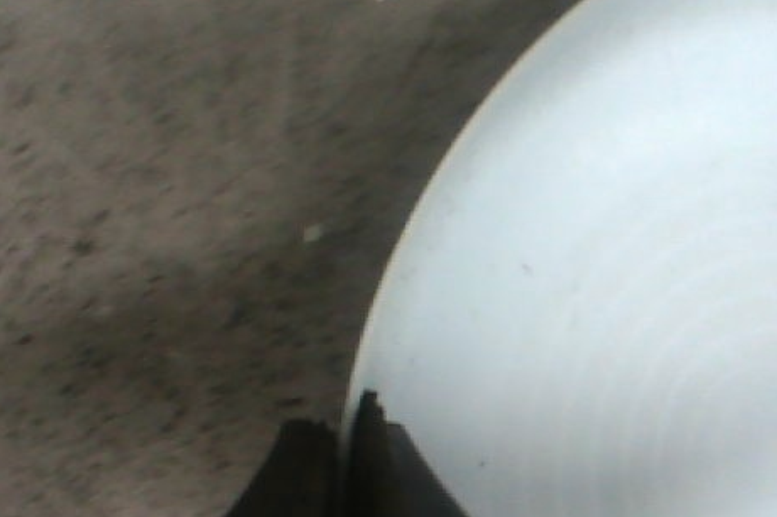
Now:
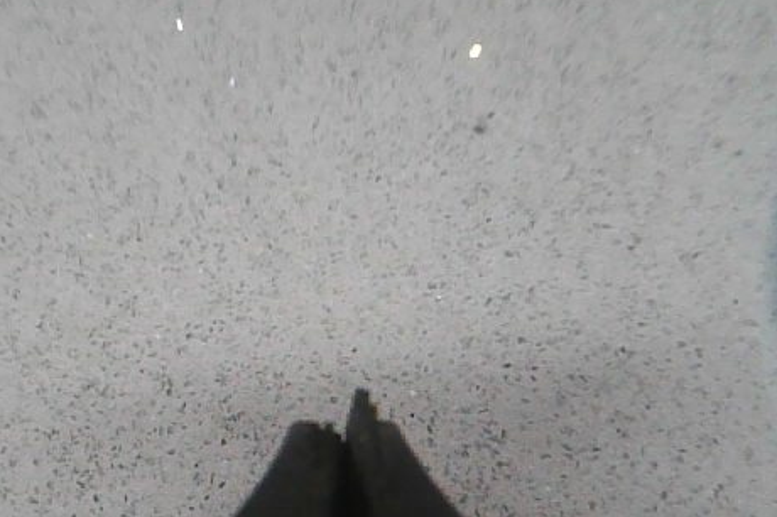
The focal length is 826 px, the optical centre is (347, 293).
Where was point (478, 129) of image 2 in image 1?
[77, 247]
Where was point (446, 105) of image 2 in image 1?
[15, 203]
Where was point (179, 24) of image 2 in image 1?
out of view
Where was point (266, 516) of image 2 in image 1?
on the gripper
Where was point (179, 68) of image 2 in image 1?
out of view
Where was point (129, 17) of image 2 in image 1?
out of view
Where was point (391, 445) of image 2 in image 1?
on the gripper
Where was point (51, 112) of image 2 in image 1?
out of view
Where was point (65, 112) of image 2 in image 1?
out of view
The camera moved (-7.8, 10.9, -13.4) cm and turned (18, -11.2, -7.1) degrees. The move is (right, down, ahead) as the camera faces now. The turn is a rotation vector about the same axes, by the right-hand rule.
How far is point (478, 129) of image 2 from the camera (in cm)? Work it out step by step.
In image 1: (77, 247)
Lens distortion: small
Corrected for the turn = (77, 247) rotated by (-18, 11.2, 7.1) degrees = (235, 485)
Shift in y = 485 - 129 = 356 px
Pixels from centre = 485 - 293 = 192 px
Depth = (focal length * move down - pixels from centre * move ahead) / shift = (826 * 10.9 - 192 * (-13.4)) / 356 = (9003.4 - (-2572.8)) / 356 = 11576.2 / 356 = 32.5 cm
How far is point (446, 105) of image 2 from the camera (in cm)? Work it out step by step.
In image 1: (15, 203)
Lens distortion: small
Corrected for the turn = (15, 203) rotated by (-18, 11.2, 7.1) degrees = (187, 434)
Shift in y = 434 - 105 = 329 px
Pixels from centre = 434 - 293 = 141 px
Depth = (focal length * move down - pixels from centre * move ahead) / shift = (826 * 10.9 - 141 * (-13.4)) / 329 = (9003.4 - (-1889.4)) / 329 = 10892.8 / 329 = 33.1 cm
